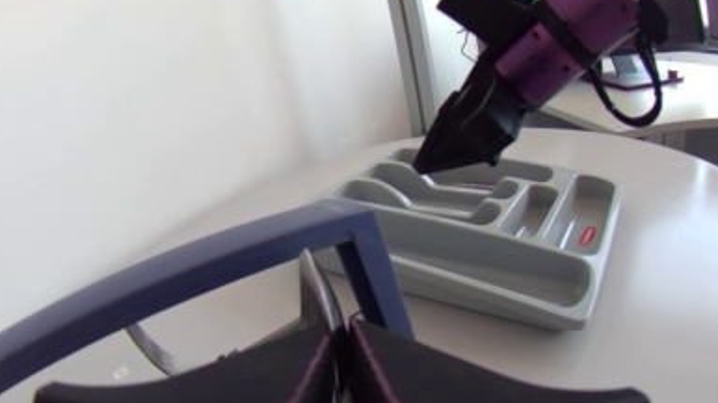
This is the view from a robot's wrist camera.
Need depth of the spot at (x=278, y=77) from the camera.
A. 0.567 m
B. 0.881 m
B
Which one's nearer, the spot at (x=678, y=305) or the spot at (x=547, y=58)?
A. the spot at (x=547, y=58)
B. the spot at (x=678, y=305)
A
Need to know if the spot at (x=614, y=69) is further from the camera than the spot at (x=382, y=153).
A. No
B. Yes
B
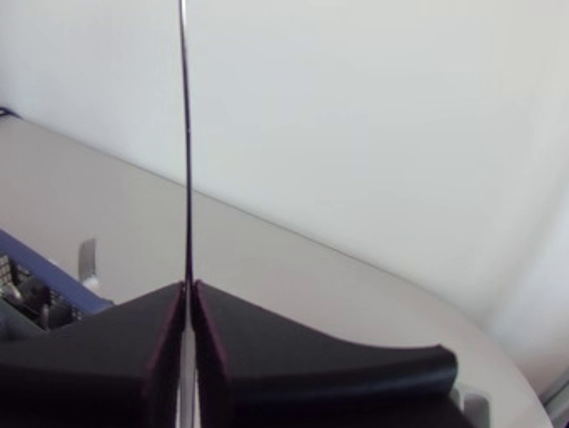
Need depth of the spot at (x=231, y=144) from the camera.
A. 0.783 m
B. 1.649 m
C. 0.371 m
A
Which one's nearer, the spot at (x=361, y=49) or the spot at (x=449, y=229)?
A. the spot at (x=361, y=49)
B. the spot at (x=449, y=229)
A
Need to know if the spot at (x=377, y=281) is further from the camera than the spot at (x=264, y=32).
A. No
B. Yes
B
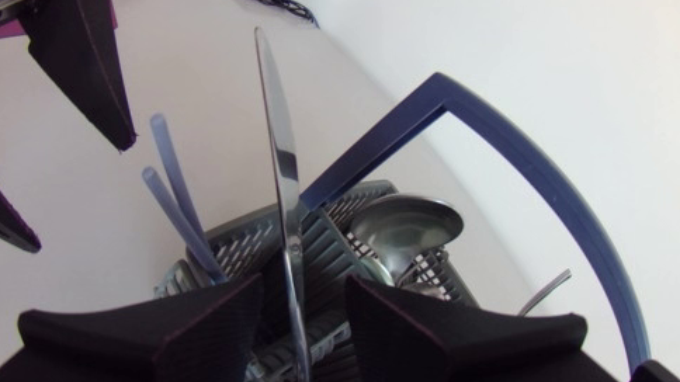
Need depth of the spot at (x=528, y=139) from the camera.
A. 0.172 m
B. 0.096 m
B
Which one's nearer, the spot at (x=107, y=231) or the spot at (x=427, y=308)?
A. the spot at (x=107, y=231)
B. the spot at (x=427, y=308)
B
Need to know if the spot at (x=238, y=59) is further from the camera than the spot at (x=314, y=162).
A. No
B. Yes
B
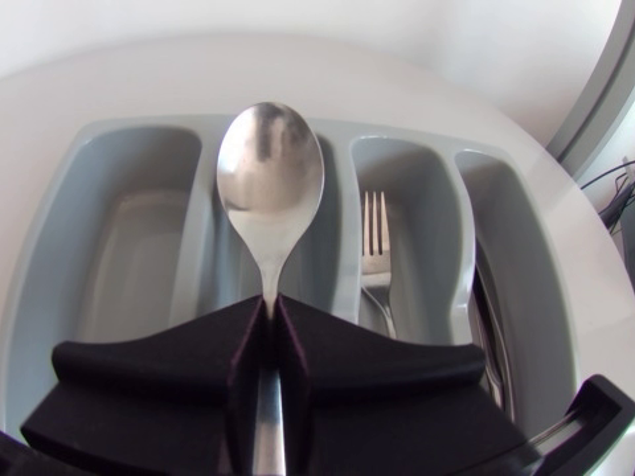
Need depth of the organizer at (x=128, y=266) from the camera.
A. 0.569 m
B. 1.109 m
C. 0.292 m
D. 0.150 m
D
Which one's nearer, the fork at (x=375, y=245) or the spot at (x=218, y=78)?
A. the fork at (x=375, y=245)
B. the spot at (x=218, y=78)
A
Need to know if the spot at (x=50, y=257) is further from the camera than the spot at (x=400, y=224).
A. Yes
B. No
B
